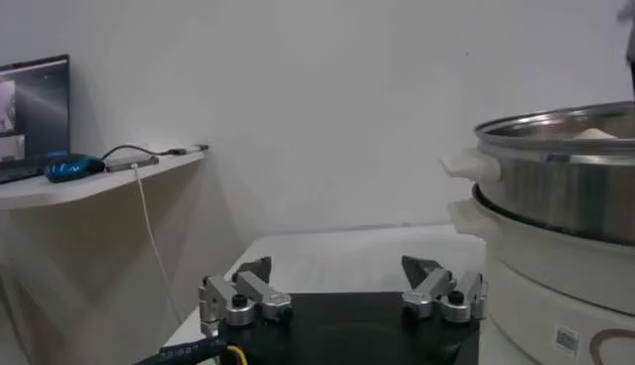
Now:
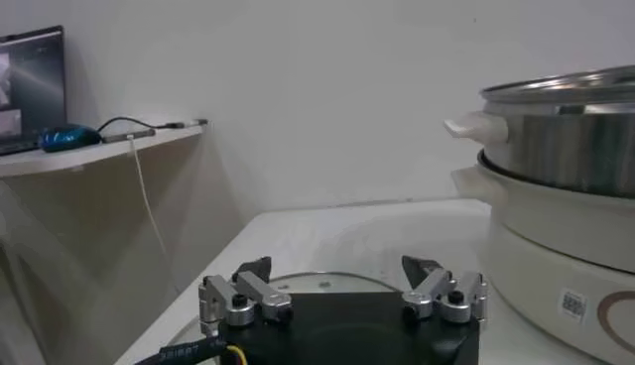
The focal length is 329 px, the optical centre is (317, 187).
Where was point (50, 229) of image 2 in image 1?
[48, 252]
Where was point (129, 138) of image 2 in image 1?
[133, 167]
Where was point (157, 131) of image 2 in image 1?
[160, 158]
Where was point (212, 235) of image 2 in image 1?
[212, 258]
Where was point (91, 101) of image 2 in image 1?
[94, 127]
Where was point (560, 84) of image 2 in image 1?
[548, 119]
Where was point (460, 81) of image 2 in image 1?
[455, 110]
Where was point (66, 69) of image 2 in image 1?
[71, 96]
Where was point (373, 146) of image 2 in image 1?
[371, 172]
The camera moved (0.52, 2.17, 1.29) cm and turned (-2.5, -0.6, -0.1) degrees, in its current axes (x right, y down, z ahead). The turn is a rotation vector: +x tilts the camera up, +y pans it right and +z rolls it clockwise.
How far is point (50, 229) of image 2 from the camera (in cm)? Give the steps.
Same point in image 1: (48, 252)
Lens distortion: small
With the camera's turn undone = (48, 252) rotated by (2.5, 0.6, 0.1) degrees = (56, 236)
Shift in y = 236 - 229 = 7 px, too small to triangulate
Depth by eye ≈ 90.5 cm
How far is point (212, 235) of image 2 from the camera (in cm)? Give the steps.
Same point in image 1: (212, 258)
Lens distortion: small
With the camera's turn undone = (212, 258) rotated by (2.5, 0.6, 0.1) degrees = (217, 243)
Shift in y = 243 - 235 = 8 px, too small to triangulate
Depth by eye ≈ 80.6 cm
